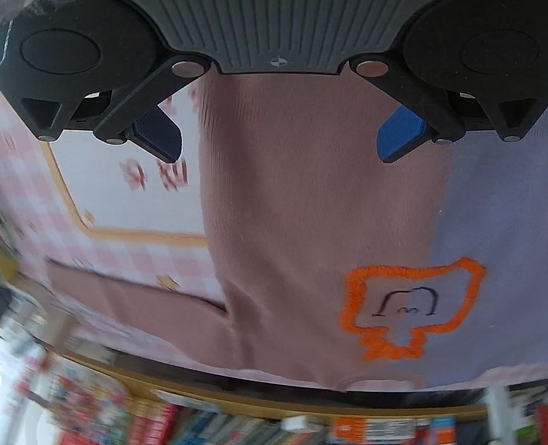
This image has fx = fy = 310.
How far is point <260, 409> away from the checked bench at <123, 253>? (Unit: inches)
14.8 inches

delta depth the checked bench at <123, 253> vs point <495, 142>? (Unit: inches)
5.9 inches

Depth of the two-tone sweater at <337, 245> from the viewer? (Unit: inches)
9.3 inches

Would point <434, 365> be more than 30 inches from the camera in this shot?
no

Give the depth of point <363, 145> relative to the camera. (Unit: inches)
7.3 inches

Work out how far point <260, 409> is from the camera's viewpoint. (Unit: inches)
19.2 inches

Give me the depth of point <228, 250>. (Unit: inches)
10.4 inches

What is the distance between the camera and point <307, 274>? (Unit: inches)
10.5 inches

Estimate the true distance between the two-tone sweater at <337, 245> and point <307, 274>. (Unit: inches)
1.8 inches

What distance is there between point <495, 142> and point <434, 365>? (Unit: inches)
12.6 inches

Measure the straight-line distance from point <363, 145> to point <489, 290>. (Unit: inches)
8.1 inches

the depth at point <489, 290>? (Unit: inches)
9.9 inches

